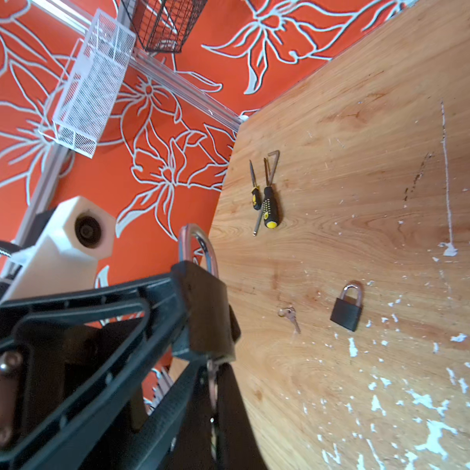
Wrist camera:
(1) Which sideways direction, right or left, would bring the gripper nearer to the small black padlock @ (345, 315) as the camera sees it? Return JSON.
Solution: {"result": "right"}
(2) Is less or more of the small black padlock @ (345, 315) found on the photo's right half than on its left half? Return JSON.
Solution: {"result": "more"}
